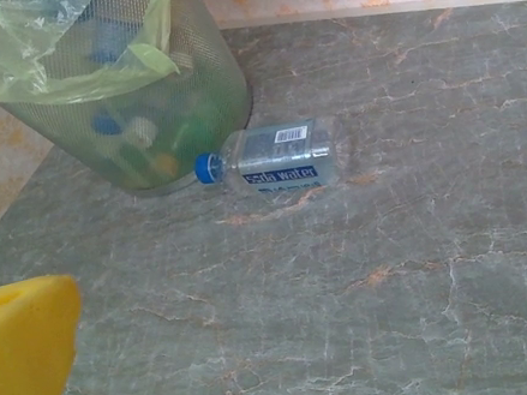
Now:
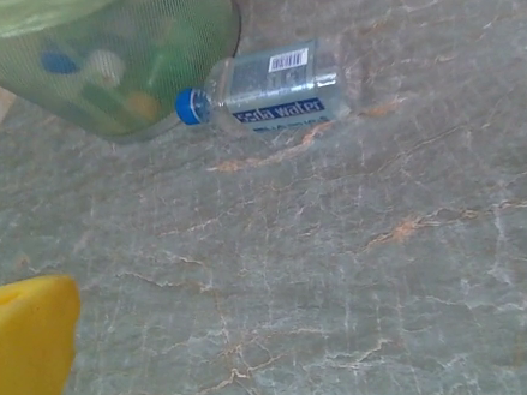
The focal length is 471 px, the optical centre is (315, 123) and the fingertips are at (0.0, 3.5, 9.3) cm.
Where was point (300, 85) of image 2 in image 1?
[299, 155]
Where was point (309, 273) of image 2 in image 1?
[297, 311]
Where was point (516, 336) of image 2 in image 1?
[461, 365]
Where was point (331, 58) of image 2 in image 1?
[326, 134]
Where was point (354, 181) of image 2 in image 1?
[339, 236]
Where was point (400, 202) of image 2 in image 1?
[375, 254]
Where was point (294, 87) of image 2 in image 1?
[294, 156]
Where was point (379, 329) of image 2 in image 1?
[352, 358]
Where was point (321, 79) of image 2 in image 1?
[316, 151]
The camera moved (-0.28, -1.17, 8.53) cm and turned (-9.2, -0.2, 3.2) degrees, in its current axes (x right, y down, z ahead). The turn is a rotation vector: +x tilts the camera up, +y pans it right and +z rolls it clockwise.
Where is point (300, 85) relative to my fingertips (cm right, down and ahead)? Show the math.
Same point in image 1: (299, 155)
Lens distortion: small
With the camera's turn undone = (299, 155) rotated by (9.2, 0.2, -3.2) degrees = (300, 80)
Shift in y = 80 − 85 = -5 px, too small to triangulate
Depth ≈ 34.6 cm
Right of the camera = (x − centre x) × depth / focal length = (300 − 315) × 34.6 / 471 = -1.1 cm
Down from the camera = (y − centre y) × depth / focal length = (85 − 123) × 34.6 / 471 = -2.8 cm
Offset = (right, down, depth) − fingertips = (-1.1, -2.8, 34.6) − (0.0, 3.5, 9.3) = (-1.1, -6.3, 25.3) cm
Is that point where the fingertips would close? no
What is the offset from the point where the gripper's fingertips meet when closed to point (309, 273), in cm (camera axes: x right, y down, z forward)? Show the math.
Same point in image 1: (297, 311)
Lens distortion: small
With the camera's turn undone = (297, 311) rotated by (9.2, 0.2, -3.2) degrees = (307, 229)
Shift in y = 229 − 273 = -44 px
Pixels from centre = 229 − 123 = 106 px
Depth = (focal length × move down − pixels from centre × move ahead) / shift = (471 × (-1.17) − 106 × 8.53) / (-44) = (-551.07 − 904.18) / (-44) = -1455.25 / (-44) = 33.1 cm
Right of the camera = (x − centre x) × depth / focal length = (309 − 315) × 33.1 / 471 = -0.4 cm
Down from the camera = (y − centre y) × depth / focal length = (273 − 123) × 33.1 / 471 = 10.5 cm
Offset = (right, down, depth) − fingertips = (-0.4, 10.5, 33.1) − (0.0, 3.5, 9.3) = (-0.4, 7.0, 23.8) cm
Is that point where the fingertips would close? no
